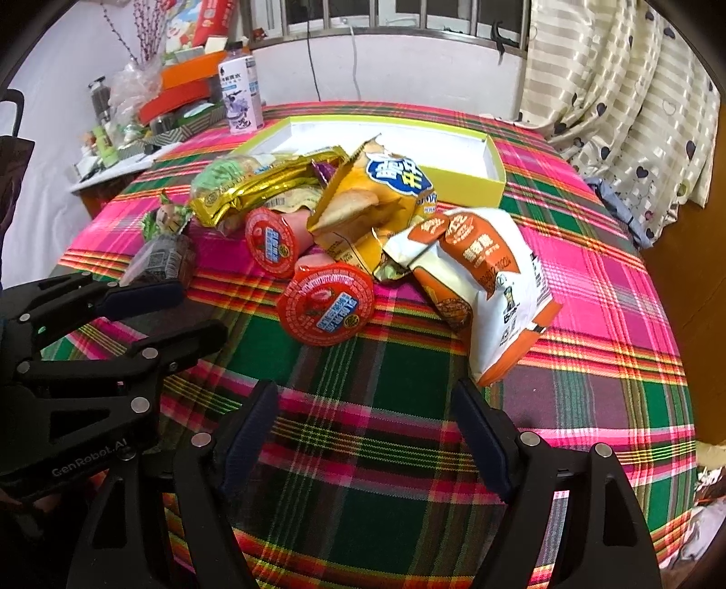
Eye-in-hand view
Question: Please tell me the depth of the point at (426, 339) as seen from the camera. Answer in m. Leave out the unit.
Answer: 0.148

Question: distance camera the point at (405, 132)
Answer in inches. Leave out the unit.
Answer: 12.1

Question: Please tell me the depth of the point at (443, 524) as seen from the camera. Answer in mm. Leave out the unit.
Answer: 89

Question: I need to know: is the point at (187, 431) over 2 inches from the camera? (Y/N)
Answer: Y.

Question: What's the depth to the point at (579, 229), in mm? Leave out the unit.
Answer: 218

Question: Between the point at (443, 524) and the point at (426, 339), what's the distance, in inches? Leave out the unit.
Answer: 3.8

